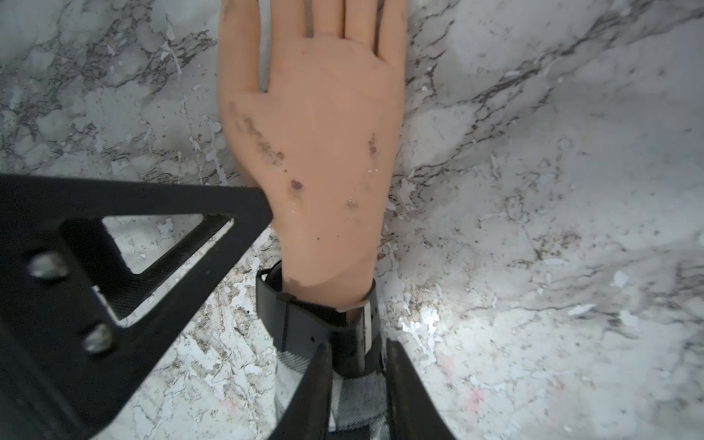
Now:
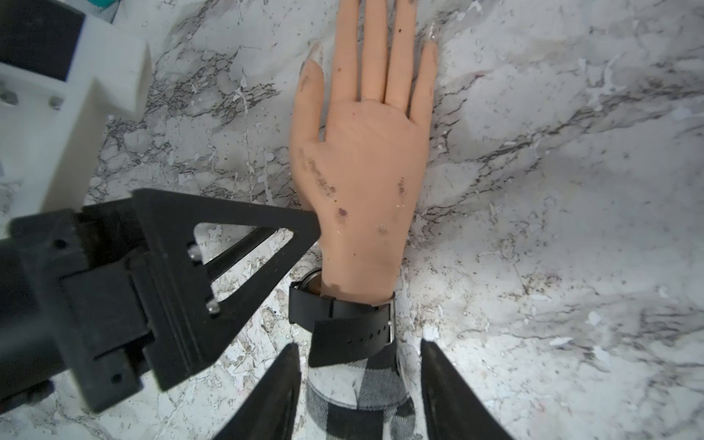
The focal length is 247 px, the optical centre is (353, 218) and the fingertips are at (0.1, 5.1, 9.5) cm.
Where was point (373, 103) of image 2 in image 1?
[329, 39]
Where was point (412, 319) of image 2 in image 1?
[406, 302]
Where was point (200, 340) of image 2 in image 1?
[72, 399]
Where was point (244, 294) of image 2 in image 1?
[159, 312]
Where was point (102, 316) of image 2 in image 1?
out of view
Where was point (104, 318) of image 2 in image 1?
out of view
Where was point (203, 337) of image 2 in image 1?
[78, 394]
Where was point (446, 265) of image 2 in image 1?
[442, 236]
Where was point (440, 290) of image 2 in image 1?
[437, 266]
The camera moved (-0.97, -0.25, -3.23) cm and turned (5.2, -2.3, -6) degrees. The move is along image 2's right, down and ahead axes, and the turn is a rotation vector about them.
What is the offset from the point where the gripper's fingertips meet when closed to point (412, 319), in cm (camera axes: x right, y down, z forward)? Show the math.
Match in image 1: (406, 302)
Lens distortion: small, but non-square pixels can throw off triangulation
Estimated depth ≈ 17.2 cm
Right of the camera ≈ 4.1 cm
Down from the camera ≈ 6.5 cm
From the fingertips = (right, down, depth) - fingertips = (4.1, 6.5, 17.2) - (0.1, 5.1, 9.5) = (4.0, 1.4, 7.7) cm
Would the fingertips close on that exact spot? no
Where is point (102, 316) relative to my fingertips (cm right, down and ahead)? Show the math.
Match in image 1: out of view, so can't triangulate
Estimated depth ≈ 8.3 cm
Right of the camera ≈ -8.5 cm
Down from the camera ≈ 3.1 cm
From the fingertips = (right, down, depth) - fingertips = (-8.5, 3.1, 8.3) - (0.1, 5.1, 9.5) = (-8.6, -2.0, -1.2) cm
Would the fingertips close on that exact spot? no
